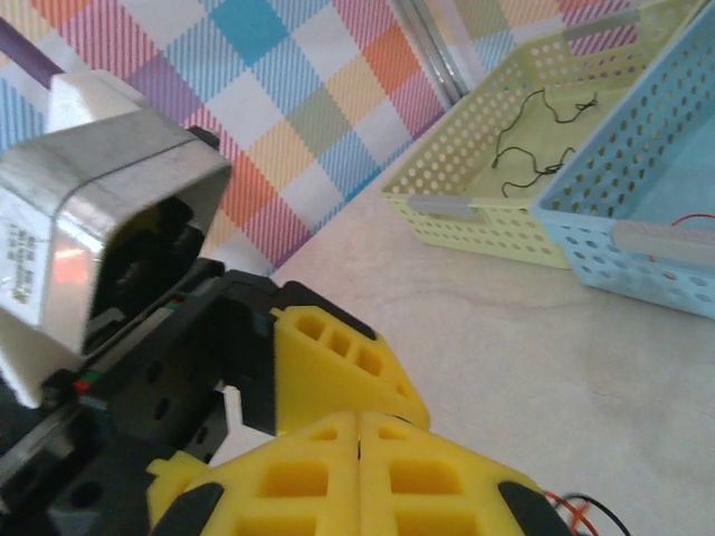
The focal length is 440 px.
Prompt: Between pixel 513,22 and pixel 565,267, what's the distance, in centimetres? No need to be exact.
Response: ~45 centimetres

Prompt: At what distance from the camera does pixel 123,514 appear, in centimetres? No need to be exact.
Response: ~9 centimetres

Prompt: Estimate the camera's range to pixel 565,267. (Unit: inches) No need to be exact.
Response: ~14 inches

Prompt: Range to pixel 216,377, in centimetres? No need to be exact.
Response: ~16 centimetres

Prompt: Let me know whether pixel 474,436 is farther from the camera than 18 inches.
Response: no

